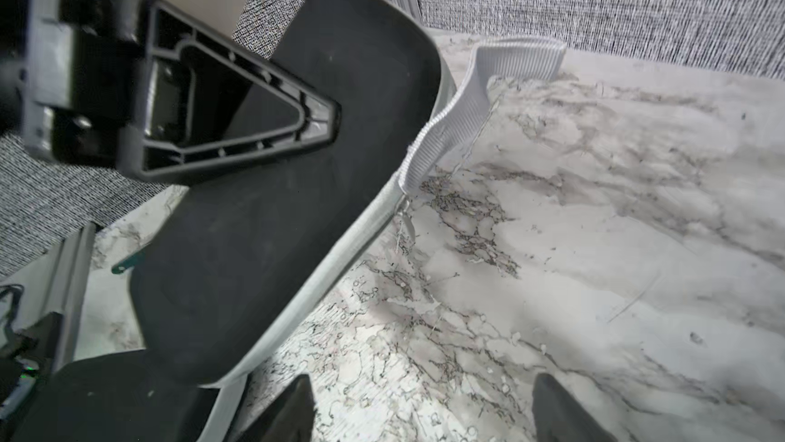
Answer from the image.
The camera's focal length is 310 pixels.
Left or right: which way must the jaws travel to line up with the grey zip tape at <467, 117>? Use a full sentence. To grasp the grey zip tape at <467, 117>, the jaws have to slide right.
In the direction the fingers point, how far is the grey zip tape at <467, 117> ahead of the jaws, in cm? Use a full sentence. The grey zip tape at <467, 117> lies ahead of the gripper tips, along the gripper axis, by 6.0 cm.
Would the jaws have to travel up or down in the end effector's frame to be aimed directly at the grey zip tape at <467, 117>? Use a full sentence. In the gripper's frame, the vertical direction toward the grey zip tape at <467, 117> is up.
